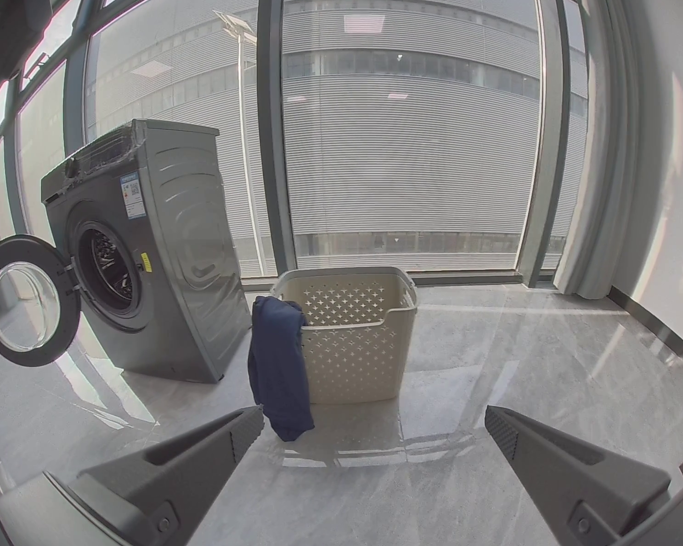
(1) Give an estimate of the distance between point (472, 158) and point (503, 276). [millimetres]
Solution: 755
(2) Which is closer: point (353, 340), point (499, 203)?
Solution: point (353, 340)
(3) Depth reading at point (204, 359)? [millimetres]
Solution: 697
(4) Estimate the camera's range to point (503, 276). [millimetres]
Solution: 1316
(5) Let me know the depth of point (369, 346). [millimetres]
Solution: 558
